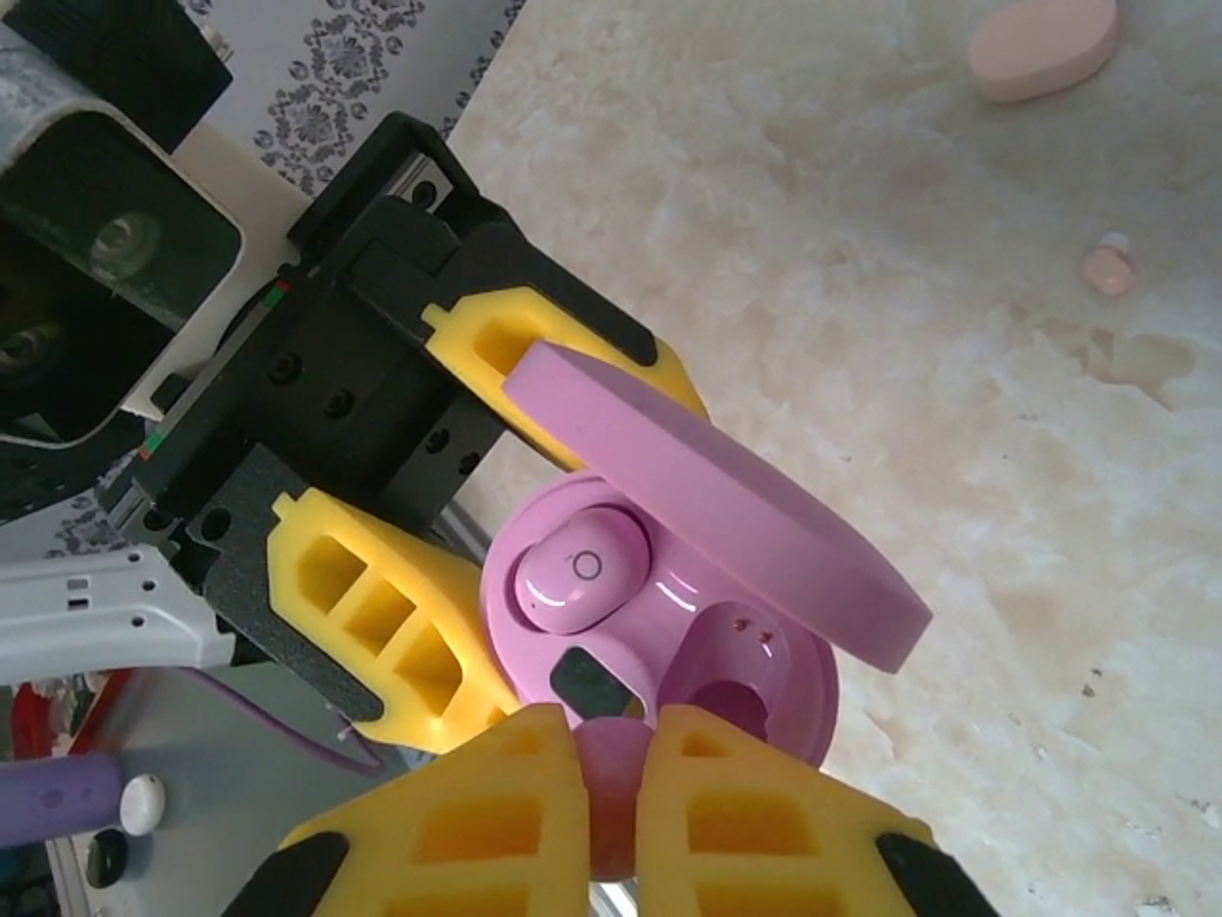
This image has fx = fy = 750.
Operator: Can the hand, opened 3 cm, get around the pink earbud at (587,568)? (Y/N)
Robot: Y.
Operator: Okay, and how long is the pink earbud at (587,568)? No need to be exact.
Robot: 2 cm.
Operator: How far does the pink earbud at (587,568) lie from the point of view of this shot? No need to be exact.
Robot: 11 cm.
